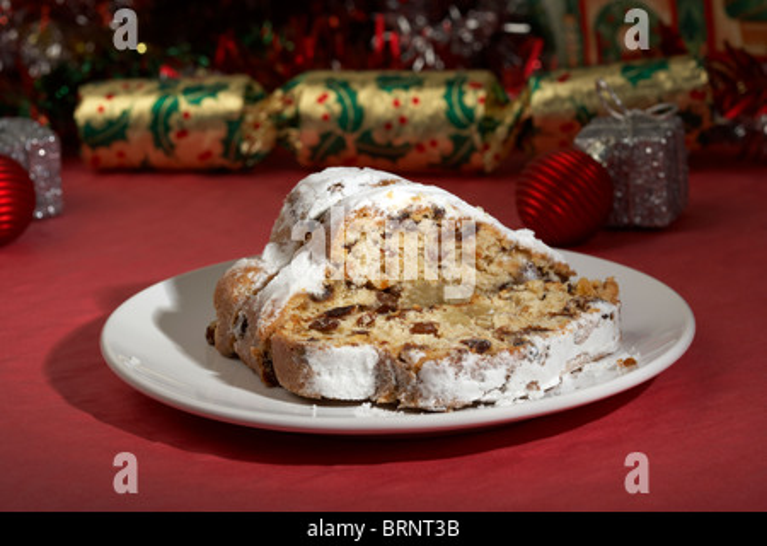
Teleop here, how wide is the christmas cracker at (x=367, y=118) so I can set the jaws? 4.6 centimetres
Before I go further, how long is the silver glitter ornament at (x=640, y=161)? 6.8 centimetres
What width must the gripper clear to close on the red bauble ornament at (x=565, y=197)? 3.9 centimetres
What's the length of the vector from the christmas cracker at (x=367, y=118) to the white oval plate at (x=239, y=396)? 32.8 centimetres
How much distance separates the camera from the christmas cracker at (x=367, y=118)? 87.1 centimetres
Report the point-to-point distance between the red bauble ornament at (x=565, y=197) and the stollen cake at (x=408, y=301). 17.0 centimetres
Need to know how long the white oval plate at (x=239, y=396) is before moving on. 19.3 centimetres
